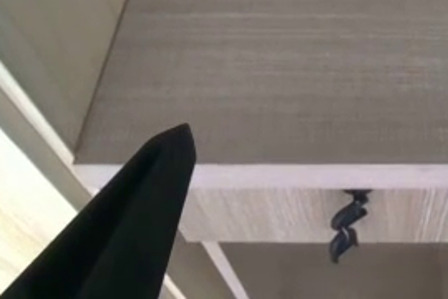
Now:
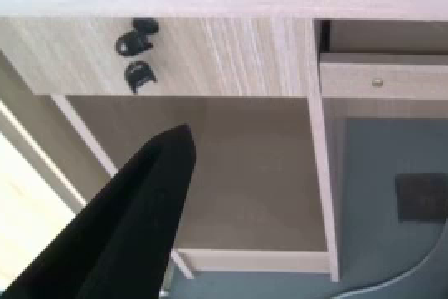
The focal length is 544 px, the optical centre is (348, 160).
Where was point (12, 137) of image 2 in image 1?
hidden
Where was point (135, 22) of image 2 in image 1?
[349, 192]
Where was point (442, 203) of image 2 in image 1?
out of view
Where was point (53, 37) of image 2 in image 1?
[235, 197]
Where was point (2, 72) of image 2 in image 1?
hidden
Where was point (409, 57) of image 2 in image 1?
out of view
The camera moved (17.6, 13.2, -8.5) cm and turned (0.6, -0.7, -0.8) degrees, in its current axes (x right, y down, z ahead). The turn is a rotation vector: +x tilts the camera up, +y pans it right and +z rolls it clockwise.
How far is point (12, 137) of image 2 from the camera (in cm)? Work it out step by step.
In image 1: hidden, so can't triangulate
Depth by eye: about 54.4 cm
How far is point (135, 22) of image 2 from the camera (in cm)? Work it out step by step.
In image 1: (349, 192)
Lens distortion: small
Without the rotation = (349, 192) rotated by (-0.6, 0.7, 0.8) degrees = (355, 198)
Parallax in x = 355 - 135 = 220 px
Pixels from centre = 355 - 348 = 7 px
Depth = (focal length * move right - pixels from centre * move ahead) / parallax = (544 * 17.6 - 7 * (-8.5)) / 220 = (9574.4 - (-59.5)) / 220 = 9633.9 / 220 = 43.8 cm
